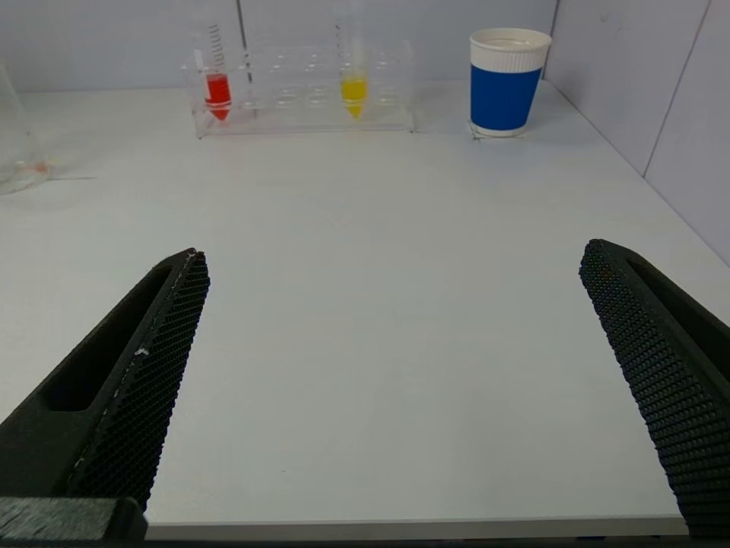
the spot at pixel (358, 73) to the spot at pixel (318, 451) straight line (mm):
414
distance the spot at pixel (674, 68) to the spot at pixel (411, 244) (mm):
258
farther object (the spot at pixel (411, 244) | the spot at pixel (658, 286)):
spot at pixel (411, 244)
